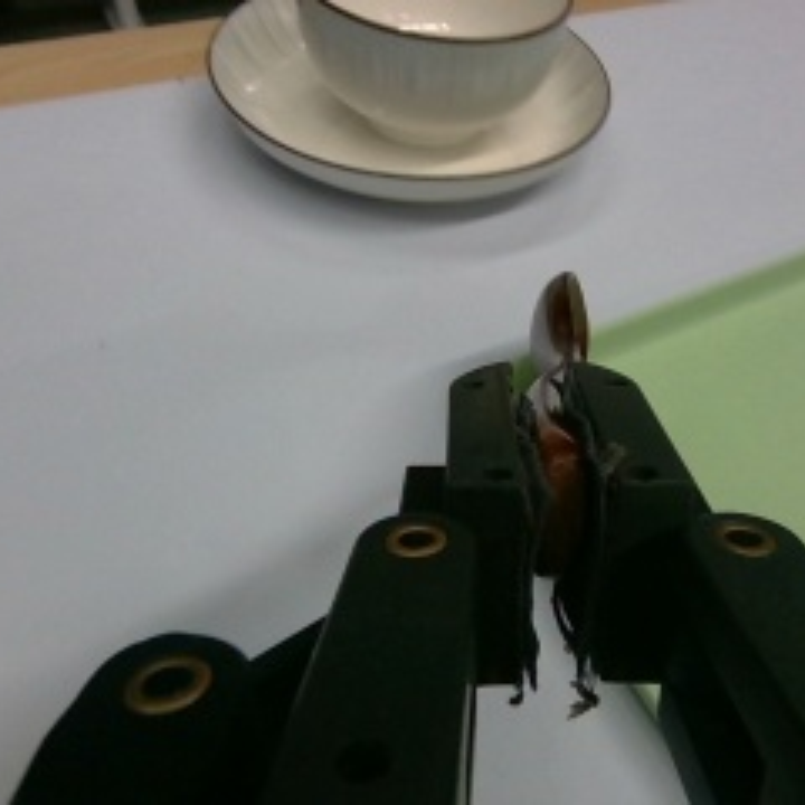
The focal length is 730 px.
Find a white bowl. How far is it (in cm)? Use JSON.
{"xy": [431, 62], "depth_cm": 26.7}
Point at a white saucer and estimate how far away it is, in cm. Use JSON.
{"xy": [565, 112], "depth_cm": 33.9}
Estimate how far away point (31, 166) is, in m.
0.302
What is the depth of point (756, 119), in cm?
39.6
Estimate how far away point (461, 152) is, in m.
0.327
